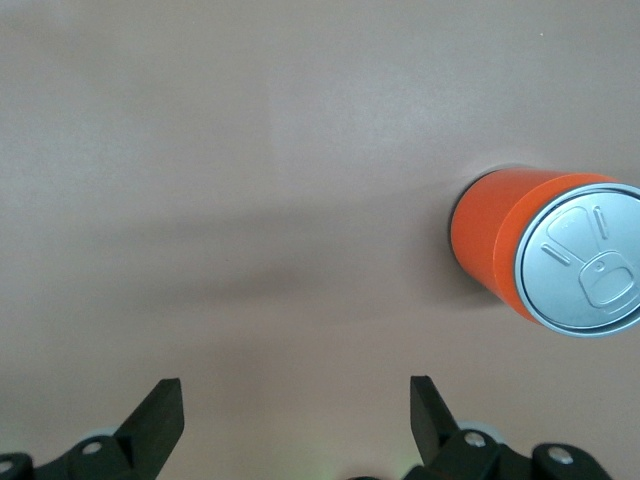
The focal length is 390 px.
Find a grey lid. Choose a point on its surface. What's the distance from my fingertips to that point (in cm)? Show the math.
Where the fingertips would meet: at (297, 382), depth: about 16.4 cm
Grey lid: at (578, 249), depth: about 39.5 cm
Forward = object depth - fingertip depth = 39.5 - 16.4 = 23.1 cm
Right of the fingertips: about 27.5 cm
Down from the fingertips: about -5.2 cm
Distance = sqrt(forward^2 + right^2 + down^2) = sqrt(23.1^2 + 27.5^2 + (-5.2)^2) = 36.3 cm
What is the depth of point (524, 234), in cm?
39.8
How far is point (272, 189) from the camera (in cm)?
59.3
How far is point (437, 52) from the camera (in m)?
0.541
